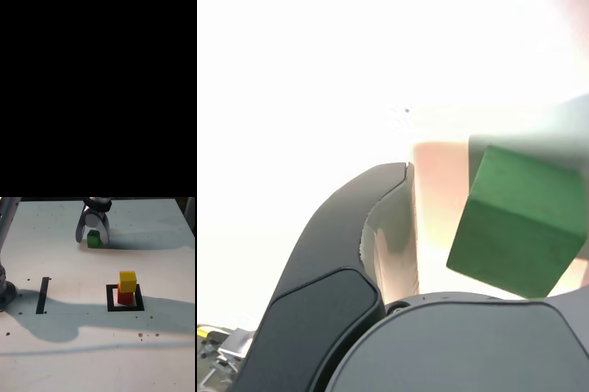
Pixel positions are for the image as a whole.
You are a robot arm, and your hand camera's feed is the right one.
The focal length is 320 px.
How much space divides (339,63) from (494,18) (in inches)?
2.56

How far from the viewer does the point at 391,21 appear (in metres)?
0.116

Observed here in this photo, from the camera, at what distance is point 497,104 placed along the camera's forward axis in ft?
0.388

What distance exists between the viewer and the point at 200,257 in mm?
315

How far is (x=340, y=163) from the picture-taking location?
0.169 meters

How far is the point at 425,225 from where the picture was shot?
169 mm

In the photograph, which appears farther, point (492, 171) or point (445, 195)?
point (445, 195)

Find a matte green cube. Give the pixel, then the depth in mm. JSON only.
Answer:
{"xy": [522, 220], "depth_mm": 101}

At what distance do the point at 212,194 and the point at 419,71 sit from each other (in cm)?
18.8

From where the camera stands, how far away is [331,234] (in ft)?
0.280

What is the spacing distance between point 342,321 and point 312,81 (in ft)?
0.379

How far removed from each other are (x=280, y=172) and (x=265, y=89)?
5.1cm

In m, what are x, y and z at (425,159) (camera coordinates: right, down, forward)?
(0.015, -0.017, 0.146)

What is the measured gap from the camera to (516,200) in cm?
10.4

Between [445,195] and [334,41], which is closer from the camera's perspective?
[334,41]

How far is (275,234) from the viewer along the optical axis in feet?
0.773

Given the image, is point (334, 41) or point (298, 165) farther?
point (298, 165)

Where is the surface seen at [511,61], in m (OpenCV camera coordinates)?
(0.041, -0.047, 0.108)
